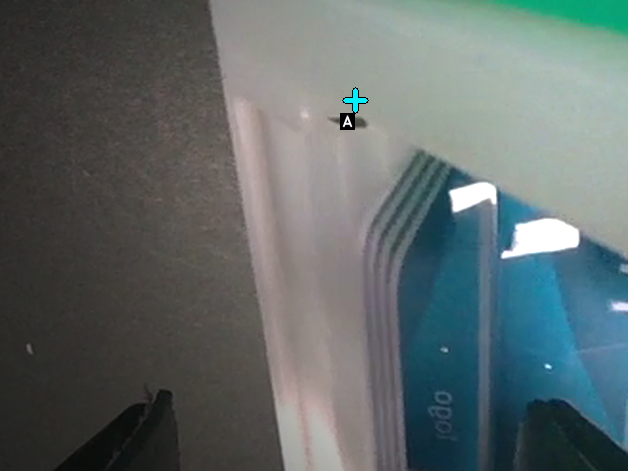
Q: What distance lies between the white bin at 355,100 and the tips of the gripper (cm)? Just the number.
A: 5.1
